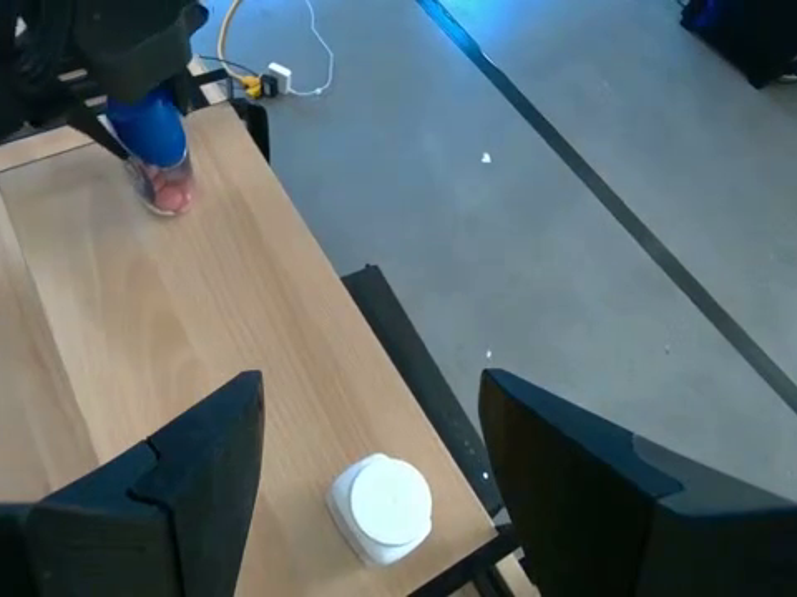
If the camera were pointing due north, would the blue-lidded jar be east or west of the round white cap at pixel column 391, row 499?
West.
Which horizontal direction in the image must a gripper holding the round white cap at pixel column 391, row 499 go to deliver it to the blue-lidded jar, right or left?
Left.
If a loop walks image rows from top to bottom, which of the blue-lidded jar or the round white cap at pixel column 391, row 499 does it hit first?
The blue-lidded jar.
